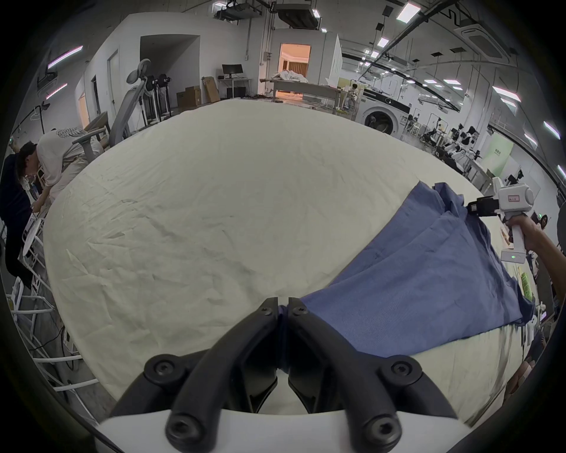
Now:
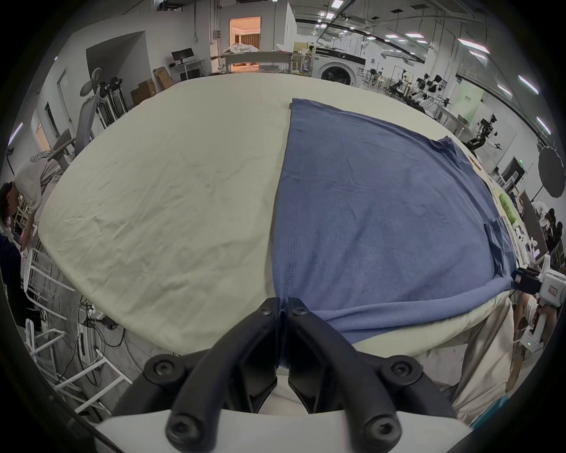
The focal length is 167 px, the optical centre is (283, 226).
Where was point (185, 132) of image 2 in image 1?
[227, 186]
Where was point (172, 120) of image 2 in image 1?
[211, 156]
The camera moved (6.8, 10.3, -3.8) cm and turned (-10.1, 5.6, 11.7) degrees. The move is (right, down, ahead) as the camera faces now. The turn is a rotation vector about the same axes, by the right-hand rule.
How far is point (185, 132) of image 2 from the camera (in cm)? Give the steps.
Match in image 1: (227, 186)
Lens distortion: too large to triangulate
Depth ≈ 25.6 cm
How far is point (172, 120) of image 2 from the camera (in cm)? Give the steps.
Match in image 1: (211, 156)
Lens distortion: too large to triangulate
Depth ≈ 29.7 cm
